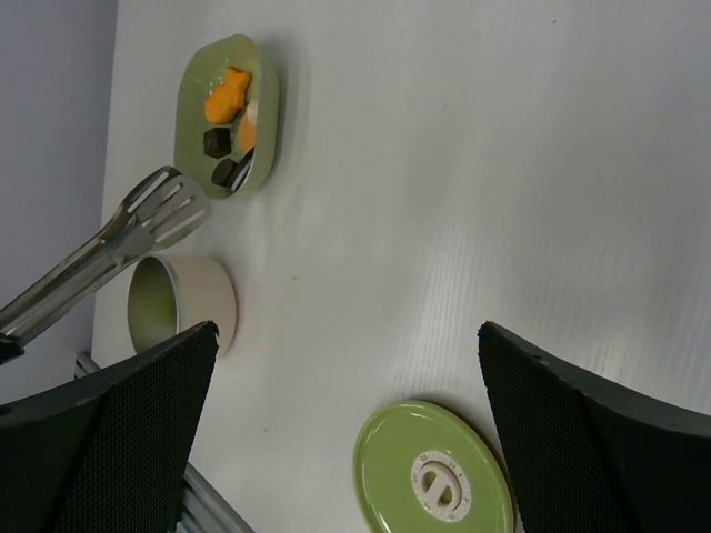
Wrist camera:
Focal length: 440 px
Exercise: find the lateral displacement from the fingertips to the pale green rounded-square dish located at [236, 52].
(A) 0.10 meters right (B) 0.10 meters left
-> (B) 0.10 meters left
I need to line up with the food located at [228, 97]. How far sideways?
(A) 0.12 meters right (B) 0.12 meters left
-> (B) 0.12 meters left
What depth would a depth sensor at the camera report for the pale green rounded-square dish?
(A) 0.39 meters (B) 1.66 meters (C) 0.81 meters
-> (A) 0.39 meters
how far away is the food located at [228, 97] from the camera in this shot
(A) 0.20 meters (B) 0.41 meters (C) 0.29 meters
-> (B) 0.41 meters
